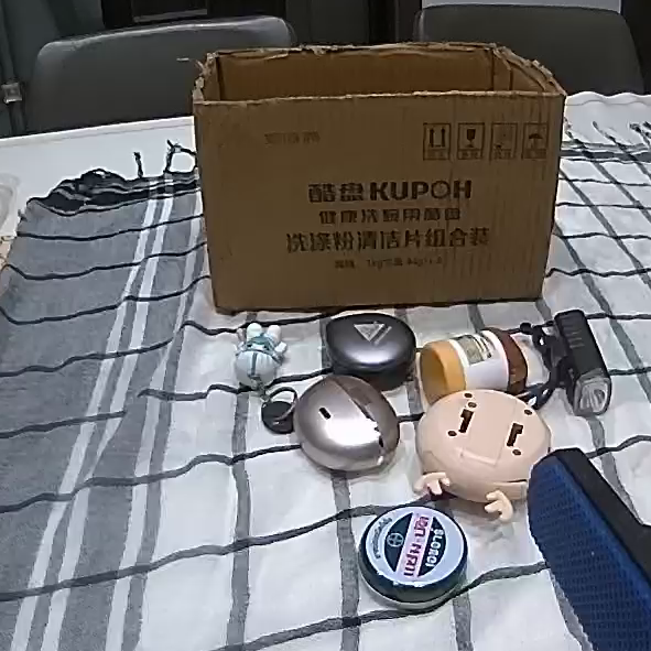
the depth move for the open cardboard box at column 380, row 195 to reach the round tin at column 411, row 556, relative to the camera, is closer
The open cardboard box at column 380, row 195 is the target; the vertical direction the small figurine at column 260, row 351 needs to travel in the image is up.
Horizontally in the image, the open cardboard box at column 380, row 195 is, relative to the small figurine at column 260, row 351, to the right.
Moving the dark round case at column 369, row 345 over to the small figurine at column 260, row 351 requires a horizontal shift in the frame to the left.
